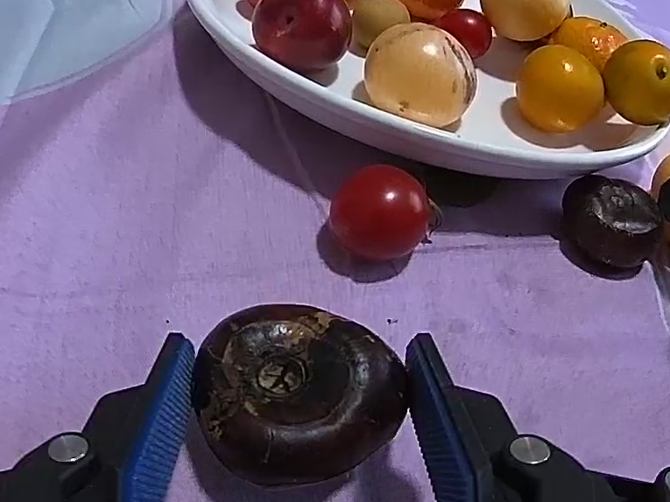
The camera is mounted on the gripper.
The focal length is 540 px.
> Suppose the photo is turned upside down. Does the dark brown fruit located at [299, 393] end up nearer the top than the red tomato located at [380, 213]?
yes
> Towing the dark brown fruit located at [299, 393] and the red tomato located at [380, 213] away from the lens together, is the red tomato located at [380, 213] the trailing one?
no
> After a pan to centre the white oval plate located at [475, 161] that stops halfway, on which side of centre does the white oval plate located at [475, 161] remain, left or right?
right
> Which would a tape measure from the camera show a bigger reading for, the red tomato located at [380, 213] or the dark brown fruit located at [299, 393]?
the red tomato
